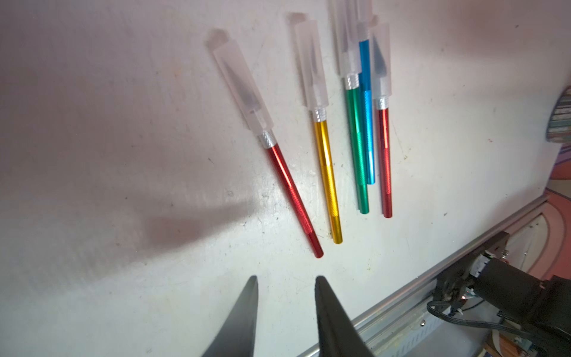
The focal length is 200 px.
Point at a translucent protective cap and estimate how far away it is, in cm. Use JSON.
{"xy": [229, 56], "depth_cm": 9.5}
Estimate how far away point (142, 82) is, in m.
0.084
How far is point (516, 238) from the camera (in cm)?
40.6
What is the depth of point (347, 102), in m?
0.132
